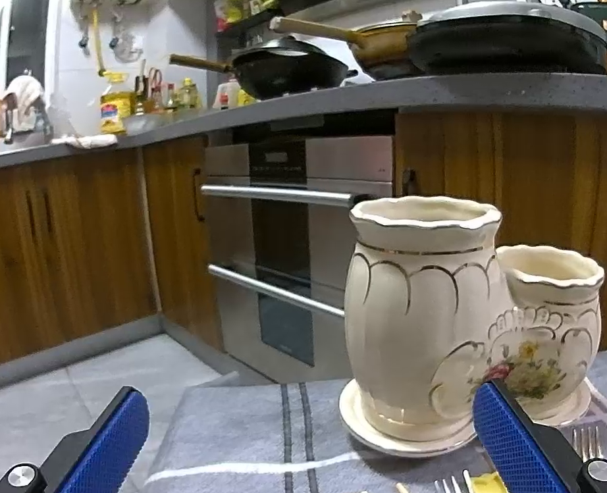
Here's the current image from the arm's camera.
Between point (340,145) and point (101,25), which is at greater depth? point (101,25)
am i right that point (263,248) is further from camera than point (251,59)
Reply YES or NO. NO
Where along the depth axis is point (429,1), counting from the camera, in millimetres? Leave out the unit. 1040
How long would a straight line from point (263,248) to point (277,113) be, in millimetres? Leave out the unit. 313
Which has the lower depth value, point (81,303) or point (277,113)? point (277,113)
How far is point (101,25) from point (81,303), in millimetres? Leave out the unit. 1328
